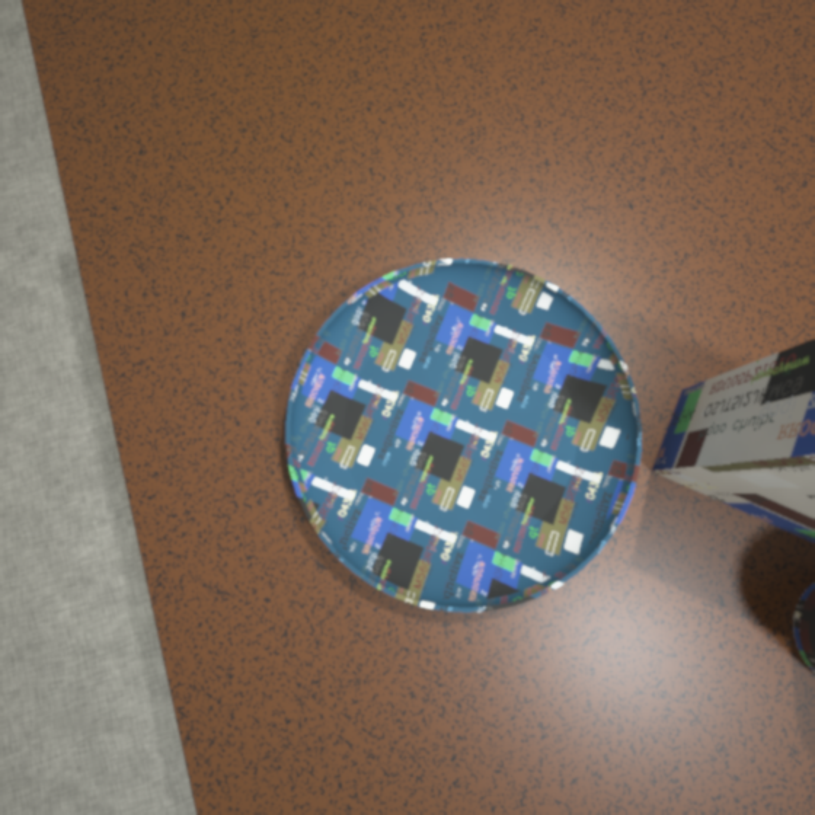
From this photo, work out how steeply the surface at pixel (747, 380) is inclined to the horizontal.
~90°.
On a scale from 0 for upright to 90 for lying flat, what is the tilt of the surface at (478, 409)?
~90°.
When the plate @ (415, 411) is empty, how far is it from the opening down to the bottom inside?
~2 cm.
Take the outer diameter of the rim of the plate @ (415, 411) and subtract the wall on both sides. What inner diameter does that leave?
~23 cm.
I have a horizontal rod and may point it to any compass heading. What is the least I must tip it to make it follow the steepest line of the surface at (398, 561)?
~28°.
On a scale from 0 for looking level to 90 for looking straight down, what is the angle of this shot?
~81°.
